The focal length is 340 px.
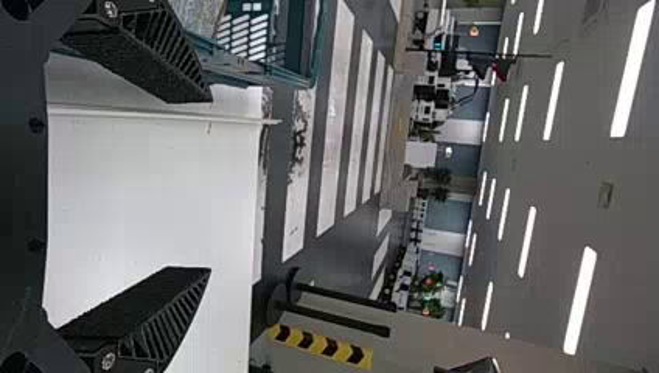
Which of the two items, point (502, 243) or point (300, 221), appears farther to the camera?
point (502, 243)

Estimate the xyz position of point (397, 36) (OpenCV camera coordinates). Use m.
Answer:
(1.182, -2.609, 5.894)

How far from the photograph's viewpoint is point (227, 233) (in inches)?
21.91

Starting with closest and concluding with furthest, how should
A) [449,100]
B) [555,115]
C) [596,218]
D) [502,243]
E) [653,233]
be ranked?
[653,233], [596,218], [555,115], [502,243], [449,100]

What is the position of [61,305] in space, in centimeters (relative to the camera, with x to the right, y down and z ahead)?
(-25.4, 11.5, 31.7)

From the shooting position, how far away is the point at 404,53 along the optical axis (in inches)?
238.92

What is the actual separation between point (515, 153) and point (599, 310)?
523.8 centimetres

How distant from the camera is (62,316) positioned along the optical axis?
0.319 m

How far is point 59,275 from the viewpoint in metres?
0.311

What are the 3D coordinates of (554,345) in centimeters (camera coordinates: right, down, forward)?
(272.8, 196.1, 405.8)

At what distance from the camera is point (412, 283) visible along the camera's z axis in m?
10.371

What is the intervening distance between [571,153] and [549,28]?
3.191 m

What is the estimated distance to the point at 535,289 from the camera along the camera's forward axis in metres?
5.009

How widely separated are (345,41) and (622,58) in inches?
114.45

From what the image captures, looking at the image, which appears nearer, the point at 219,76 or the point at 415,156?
the point at 219,76

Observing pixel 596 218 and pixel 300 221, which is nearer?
pixel 300 221

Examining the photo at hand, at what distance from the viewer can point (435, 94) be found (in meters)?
8.726

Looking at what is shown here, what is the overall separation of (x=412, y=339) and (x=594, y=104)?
3591 mm

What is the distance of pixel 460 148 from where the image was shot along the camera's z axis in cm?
1256.9

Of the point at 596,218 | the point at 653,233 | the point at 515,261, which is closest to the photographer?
the point at 653,233

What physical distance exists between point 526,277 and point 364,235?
109.17 inches

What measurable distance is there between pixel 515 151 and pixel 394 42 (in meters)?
4.130

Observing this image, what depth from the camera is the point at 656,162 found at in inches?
105.52
